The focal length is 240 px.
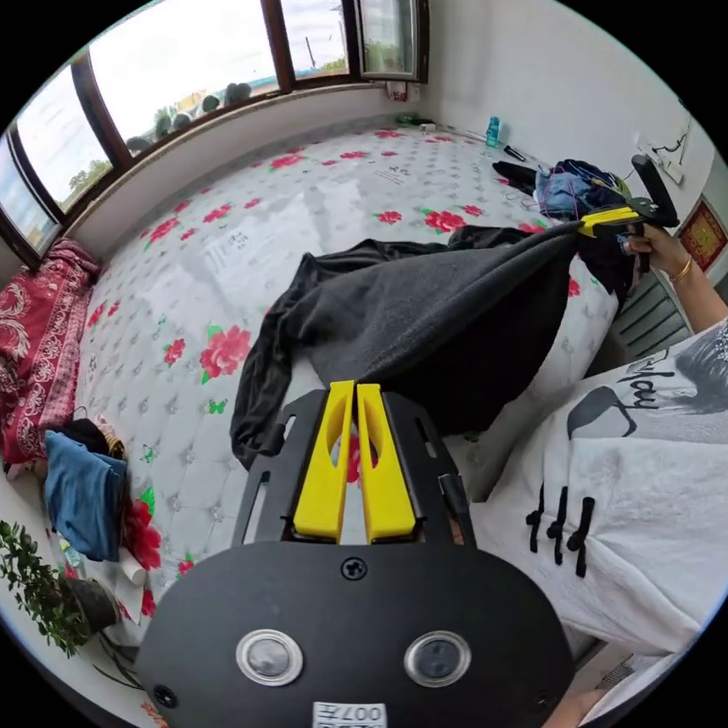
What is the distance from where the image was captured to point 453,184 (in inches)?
31.59

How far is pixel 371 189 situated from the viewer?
78.5 centimetres

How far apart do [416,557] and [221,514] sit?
49.3 centimetres

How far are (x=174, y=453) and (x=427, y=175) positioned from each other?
131.7 centimetres

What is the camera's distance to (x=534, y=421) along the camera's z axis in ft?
1.29

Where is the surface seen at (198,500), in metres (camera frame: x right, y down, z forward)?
(-0.342, 0.274, 0.368)

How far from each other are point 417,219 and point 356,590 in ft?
2.75

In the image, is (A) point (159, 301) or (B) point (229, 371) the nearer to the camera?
(B) point (229, 371)

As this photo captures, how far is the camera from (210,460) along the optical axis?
1.326ft

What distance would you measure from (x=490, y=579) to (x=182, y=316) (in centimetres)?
81.0

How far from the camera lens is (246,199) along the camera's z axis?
84.8 centimetres

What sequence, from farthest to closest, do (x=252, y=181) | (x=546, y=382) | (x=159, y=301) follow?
(x=252, y=181), (x=159, y=301), (x=546, y=382)

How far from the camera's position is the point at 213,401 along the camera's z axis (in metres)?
0.46

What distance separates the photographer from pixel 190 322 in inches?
22.16

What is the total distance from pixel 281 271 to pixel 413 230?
0.40 metres

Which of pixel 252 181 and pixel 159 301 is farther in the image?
pixel 252 181

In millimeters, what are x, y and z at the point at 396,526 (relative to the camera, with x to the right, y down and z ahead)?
(10, 46, 58)

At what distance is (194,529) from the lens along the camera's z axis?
0.34 meters

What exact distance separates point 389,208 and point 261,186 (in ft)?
2.21

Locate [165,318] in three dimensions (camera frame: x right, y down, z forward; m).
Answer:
(-0.619, -0.153, 0.585)

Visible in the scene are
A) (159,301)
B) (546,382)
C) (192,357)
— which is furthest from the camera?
(159,301)

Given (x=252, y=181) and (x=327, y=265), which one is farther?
(x=252, y=181)

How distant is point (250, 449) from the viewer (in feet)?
1.18
